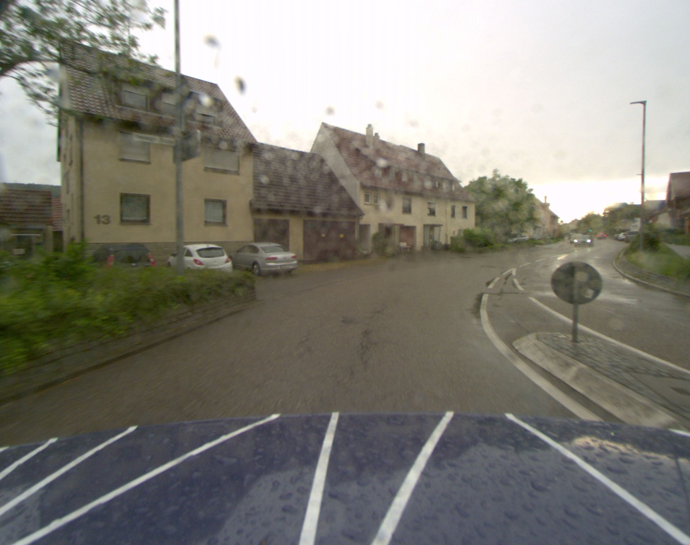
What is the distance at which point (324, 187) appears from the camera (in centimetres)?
2430

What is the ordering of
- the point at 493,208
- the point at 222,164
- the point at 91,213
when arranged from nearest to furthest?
the point at 91,213, the point at 222,164, the point at 493,208

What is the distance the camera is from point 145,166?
1513cm

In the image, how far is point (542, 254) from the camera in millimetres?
31099

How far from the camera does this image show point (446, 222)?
33148 mm

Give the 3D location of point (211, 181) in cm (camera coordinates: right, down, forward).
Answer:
(-700, -481, 1726)

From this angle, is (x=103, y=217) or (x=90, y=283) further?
(x=103, y=217)

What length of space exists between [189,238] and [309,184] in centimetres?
964

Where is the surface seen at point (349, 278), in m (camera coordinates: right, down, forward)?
(0.18, 0.22, 13.50)

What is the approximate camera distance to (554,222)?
256 feet

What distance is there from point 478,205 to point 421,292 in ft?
116

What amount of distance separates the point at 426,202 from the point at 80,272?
92.0 feet

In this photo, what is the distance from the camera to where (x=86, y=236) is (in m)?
14.0

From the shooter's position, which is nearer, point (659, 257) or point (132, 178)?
point (132, 178)

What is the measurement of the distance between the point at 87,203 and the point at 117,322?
12529 millimetres

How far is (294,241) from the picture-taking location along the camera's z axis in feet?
69.5

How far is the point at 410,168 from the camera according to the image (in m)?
30.2

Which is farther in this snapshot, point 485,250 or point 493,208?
point 493,208

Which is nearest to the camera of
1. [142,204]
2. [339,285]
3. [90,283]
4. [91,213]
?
[90,283]

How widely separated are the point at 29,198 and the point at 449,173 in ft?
124

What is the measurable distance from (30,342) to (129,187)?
13784 millimetres

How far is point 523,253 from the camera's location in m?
32.5

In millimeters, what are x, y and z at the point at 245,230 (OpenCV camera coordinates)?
(-5631, -2377, 18776)
